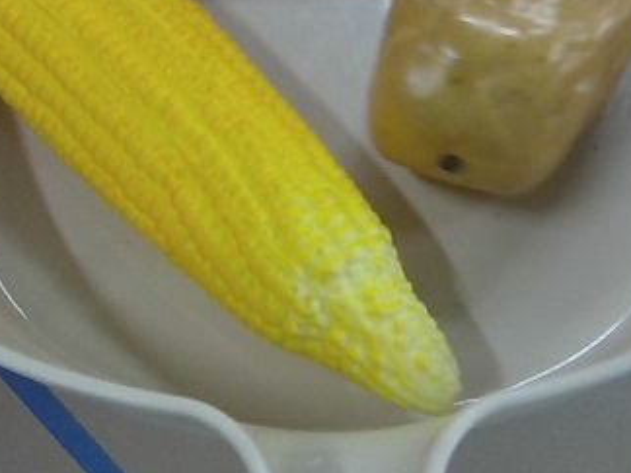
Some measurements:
Operator: How far back from the lens is the spot at pixel (302,32)?
Robot: The spot at pixel (302,32) appears at a camera distance of 232 mm.
Operator: How far back from the lens is the spot at pixel (437,394)?
Robot: The spot at pixel (437,394) appears at a camera distance of 157 mm.
Operator: How far back from the lens is the spot at pixel (497,189)?
Robot: The spot at pixel (497,189) appears at a camera distance of 207 mm.
Operator: How far back from the lens is the spot at pixel (614,294)?
Robot: The spot at pixel (614,294) appears at a camera distance of 201 mm.
Operator: How far back from the lens is the spot at pixel (164,115)?
Robot: The spot at pixel (164,115) appears at a camera distance of 175 mm.
Operator: How far back from the lens is the spot at pixel (626,170)?
Robot: The spot at pixel (626,170) appears at a camera distance of 214 mm.
